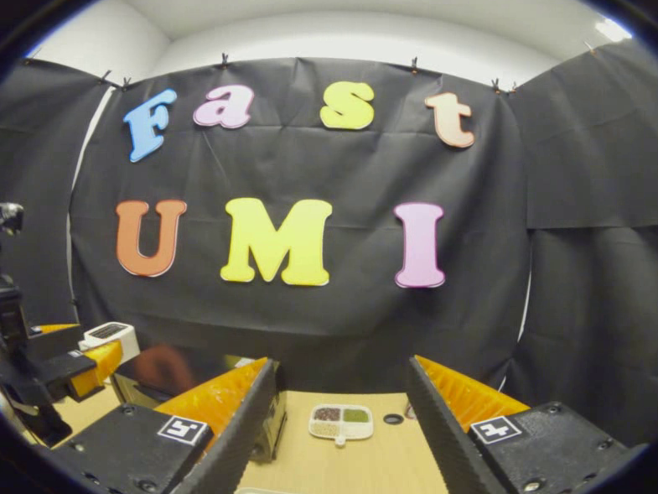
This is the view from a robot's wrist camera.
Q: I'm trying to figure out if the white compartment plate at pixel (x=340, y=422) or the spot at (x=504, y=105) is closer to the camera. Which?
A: the white compartment plate at pixel (x=340, y=422)
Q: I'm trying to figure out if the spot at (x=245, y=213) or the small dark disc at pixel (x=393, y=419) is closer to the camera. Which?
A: the small dark disc at pixel (x=393, y=419)
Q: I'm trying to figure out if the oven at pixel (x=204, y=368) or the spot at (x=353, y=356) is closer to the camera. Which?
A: the oven at pixel (x=204, y=368)
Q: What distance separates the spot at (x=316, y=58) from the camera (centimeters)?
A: approx. 90.1 centimeters
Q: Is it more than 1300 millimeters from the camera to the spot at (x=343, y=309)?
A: no
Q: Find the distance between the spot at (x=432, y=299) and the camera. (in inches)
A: approx. 30.4 inches
